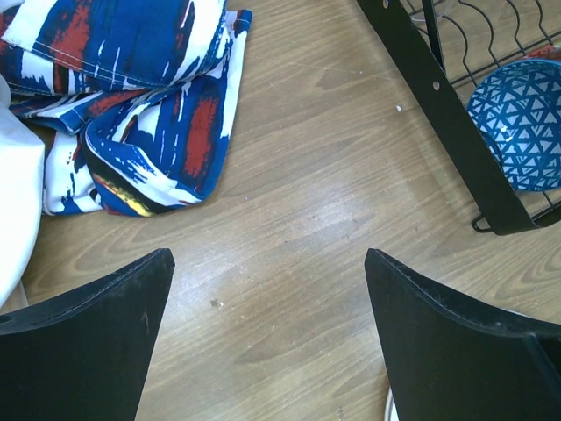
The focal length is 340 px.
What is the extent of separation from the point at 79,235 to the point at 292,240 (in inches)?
8.03

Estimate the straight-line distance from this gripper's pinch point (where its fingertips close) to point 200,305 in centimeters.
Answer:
19.8

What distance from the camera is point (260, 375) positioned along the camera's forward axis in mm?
315

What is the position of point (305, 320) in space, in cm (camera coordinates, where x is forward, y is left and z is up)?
(32.6, -2.1, -10.1)

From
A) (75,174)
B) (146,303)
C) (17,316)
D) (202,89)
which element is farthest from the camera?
(202,89)

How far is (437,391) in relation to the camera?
0.268ft

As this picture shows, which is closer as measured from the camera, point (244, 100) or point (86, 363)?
point (86, 363)

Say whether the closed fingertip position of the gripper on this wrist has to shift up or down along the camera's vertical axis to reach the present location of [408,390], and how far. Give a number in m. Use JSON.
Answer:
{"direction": "down", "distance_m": 0.034}

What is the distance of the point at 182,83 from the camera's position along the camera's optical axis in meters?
0.350

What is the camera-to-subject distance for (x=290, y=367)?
0.318 metres

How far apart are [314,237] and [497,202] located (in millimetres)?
169

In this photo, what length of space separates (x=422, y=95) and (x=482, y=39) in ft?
0.378

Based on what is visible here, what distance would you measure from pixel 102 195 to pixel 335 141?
0.751 ft

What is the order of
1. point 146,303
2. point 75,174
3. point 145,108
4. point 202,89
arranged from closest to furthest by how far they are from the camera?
point 146,303 → point 75,174 → point 145,108 → point 202,89

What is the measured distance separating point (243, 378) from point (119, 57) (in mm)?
303

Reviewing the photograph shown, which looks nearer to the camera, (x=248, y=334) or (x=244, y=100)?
(x=248, y=334)

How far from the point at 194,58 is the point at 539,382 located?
1.069 ft

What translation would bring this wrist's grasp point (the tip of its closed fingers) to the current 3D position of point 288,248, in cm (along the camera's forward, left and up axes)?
(18.8, -1.2, -1.5)

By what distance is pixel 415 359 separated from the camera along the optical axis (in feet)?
0.312

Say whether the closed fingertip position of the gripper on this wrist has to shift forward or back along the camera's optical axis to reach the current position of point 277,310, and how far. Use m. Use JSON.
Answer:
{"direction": "forward", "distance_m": 0.177}

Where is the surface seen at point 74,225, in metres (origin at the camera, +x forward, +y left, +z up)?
(0.326, 0.199, -0.011)

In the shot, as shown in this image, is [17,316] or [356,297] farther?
[356,297]

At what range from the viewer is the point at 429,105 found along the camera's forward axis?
33.4 cm

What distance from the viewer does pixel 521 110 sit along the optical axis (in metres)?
0.315

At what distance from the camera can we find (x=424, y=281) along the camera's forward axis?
0.104 meters

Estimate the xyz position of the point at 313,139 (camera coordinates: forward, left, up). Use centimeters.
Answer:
(35.9, -3.2, 7.8)

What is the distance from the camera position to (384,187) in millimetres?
355
